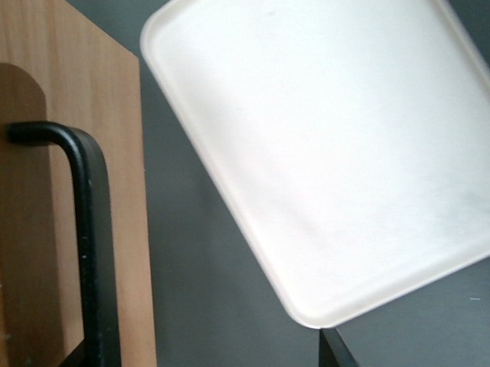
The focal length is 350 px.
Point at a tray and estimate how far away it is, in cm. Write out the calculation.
Pixel: (350, 124)
Edge pixels: (220, 191), (474, 48)
Apparent size = √((474 - 220)² + (191 - 48)²) = 291 px
Physical size ≈ 28.0 cm
Distance = focal length × physical size / apparent size = 350 × 28.0 / 291 = 33.7 cm
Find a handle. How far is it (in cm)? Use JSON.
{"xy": [82, 151], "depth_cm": 12.0}
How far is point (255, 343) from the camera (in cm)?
39.5
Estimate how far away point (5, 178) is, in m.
0.123
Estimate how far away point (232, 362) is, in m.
0.403
